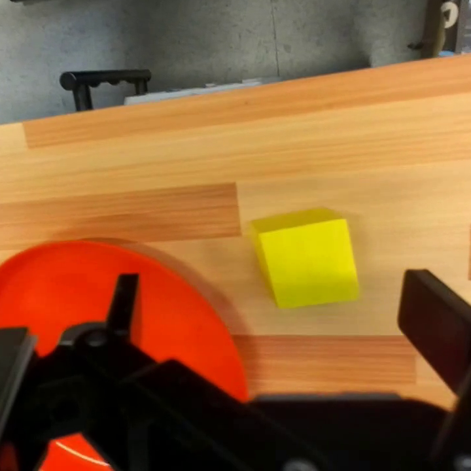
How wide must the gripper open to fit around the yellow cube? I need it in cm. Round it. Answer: Approx. 4 cm
